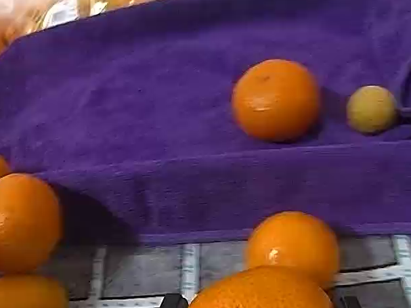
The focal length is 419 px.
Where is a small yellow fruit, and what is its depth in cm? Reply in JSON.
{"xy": [370, 109], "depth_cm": 18.6}
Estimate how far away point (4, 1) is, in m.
0.420
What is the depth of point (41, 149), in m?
0.235
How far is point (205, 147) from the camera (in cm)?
20.9
